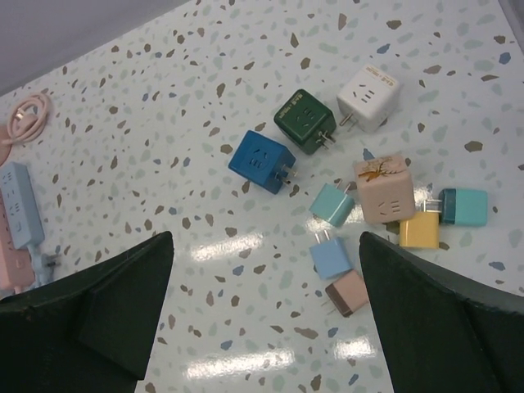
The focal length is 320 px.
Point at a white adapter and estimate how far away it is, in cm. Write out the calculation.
Position in the image: (368, 98)
Edges: (347, 84), (386, 118)
Apparent size = √((386 − 347)² + (118 − 84)²) = 52 px
Actual size ≈ 6.7 cm
Distance from the camera = focal length × actual size ÷ apparent size = 320 × 6.7 ÷ 52 = 41.2 cm
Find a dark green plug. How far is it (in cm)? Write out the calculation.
Position in the image: (304, 119)
Edges: (287, 101), (326, 141)
Apparent size = √((326 − 287)² + (141 − 101)²) = 56 px
Actual size ≈ 7.5 cm
Distance from the camera = focal length × actual size ÷ apparent size = 320 × 7.5 ÷ 56 = 42.9 cm
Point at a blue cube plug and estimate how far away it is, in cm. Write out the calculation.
Position in the image: (260, 160)
Edges: (238, 147), (287, 174)
Apparent size = √((287 − 238)² + (174 − 147)²) = 56 px
Actual size ≈ 7.6 cm
Distance from the camera = focal length × actual size ÷ apparent size = 320 × 7.6 ÷ 56 = 43.4 cm
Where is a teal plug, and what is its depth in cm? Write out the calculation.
Position in the image: (333, 205)
Edges: (319, 193), (349, 211)
Apparent size = √((349 − 319)² + (211 − 193)²) = 35 px
Actual size ≈ 4.4 cm
Distance from the camera = focal length × actual size ÷ apparent size = 320 × 4.4 ÷ 35 = 40.2 cm
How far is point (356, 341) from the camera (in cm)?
39.4
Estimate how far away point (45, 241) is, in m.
0.59
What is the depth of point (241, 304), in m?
0.45
